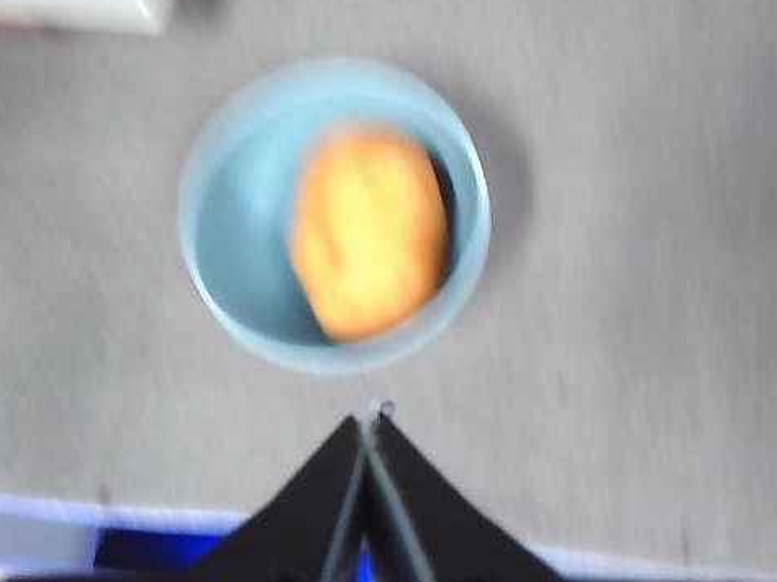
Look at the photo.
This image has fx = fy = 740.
1. With only a small cloth at hand, which would be easier to cover completely, the blue bowl near (245, 164) or the rounded orange-brown potato?
The rounded orange-brown potato
2. If the image were rotated by four quarter turns, would the blue bowl near (245, 164) sit on the right or left?
Left
3. Which item needs only a narrow doorway for the arm to carry it through, the blue bowl near (245, 164) or the rounded orange-brown potato?
The rounded orange-brown potato
